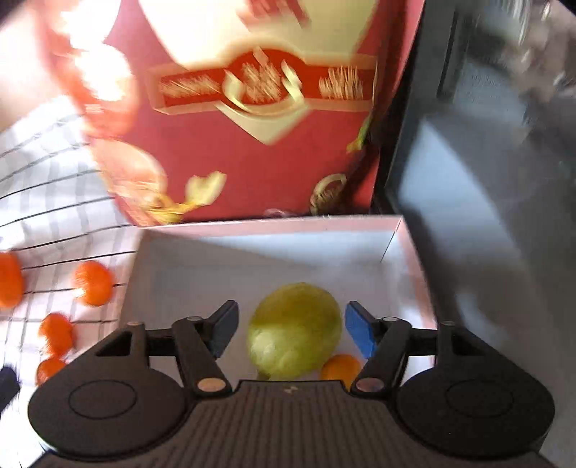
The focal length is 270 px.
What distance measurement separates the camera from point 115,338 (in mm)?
70

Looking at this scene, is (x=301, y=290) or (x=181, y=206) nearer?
(x=301, y=290)

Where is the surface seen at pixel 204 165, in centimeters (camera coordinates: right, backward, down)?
(-5.5, -15.8, -4.9)

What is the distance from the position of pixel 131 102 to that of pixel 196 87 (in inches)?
1.82

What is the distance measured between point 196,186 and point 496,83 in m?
0.243

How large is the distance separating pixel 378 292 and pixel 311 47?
0.186 m

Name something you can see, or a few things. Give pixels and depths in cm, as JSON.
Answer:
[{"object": "yellow-green fruit", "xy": [295, 324], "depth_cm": 15.0}, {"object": "pink box", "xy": [270, 225], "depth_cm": 18.4}, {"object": "small orange", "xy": [340, 365], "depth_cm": 16.0}, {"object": "red bag", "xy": [252, 108], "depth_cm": 12.9}, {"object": "dark case", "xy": [486, 144], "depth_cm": 14.3}]

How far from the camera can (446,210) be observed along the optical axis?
0.167 meters

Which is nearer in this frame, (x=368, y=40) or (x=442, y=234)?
(x=368, y=40)

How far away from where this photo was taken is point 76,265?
0.239 meters

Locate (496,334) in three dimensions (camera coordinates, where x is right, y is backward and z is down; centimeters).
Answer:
(12.1, -11.7, 5.4)

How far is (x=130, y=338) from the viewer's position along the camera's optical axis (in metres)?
0.075

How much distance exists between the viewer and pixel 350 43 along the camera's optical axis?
10.0 cm

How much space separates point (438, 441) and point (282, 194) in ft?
0.531

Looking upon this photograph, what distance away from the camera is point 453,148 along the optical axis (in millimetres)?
145

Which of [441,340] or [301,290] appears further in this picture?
[301,290]

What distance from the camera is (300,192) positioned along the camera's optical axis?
0.176 m

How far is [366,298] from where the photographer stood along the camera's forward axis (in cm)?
21.3
